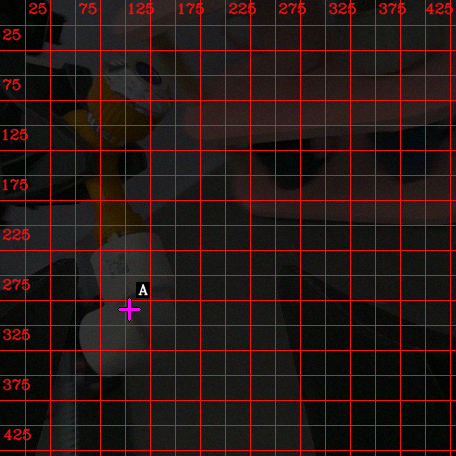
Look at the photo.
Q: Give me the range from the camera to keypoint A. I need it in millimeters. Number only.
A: 167
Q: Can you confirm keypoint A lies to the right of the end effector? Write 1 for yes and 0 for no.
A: 0
